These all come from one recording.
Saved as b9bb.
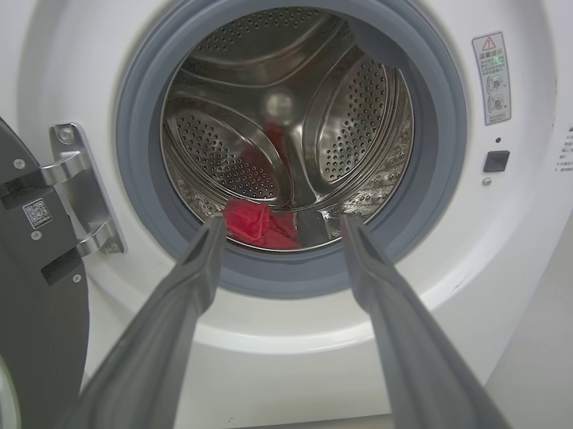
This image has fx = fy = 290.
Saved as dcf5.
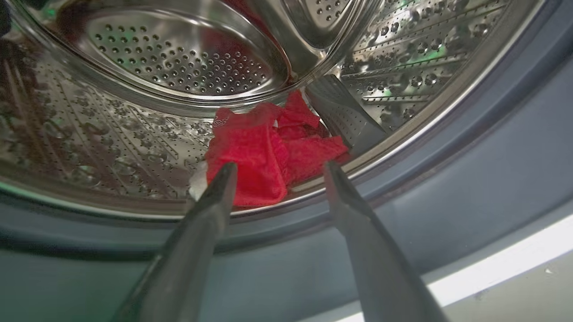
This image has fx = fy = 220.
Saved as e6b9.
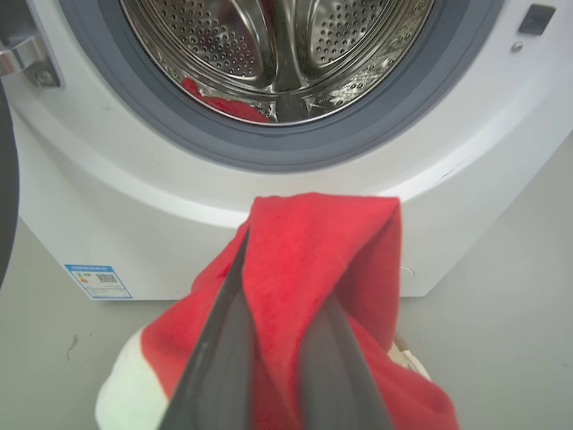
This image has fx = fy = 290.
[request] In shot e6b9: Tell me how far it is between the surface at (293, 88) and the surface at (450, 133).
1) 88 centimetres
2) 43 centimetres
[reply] 2)
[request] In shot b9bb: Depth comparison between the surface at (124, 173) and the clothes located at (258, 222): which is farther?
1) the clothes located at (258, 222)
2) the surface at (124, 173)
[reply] 1)
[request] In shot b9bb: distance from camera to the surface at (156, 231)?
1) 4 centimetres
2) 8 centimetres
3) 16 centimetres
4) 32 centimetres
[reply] 4)
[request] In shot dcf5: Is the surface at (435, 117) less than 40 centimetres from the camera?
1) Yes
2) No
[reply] 1)
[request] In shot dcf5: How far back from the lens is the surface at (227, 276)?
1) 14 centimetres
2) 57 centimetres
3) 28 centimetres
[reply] 1)
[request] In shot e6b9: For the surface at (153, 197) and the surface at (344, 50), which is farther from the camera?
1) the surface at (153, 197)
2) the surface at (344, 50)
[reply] 2)
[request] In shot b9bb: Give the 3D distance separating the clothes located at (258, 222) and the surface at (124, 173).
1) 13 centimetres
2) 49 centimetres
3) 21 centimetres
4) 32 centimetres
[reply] 3)
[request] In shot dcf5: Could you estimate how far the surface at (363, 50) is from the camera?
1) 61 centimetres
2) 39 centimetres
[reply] 2)
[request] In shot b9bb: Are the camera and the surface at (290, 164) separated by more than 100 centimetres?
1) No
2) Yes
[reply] 1)
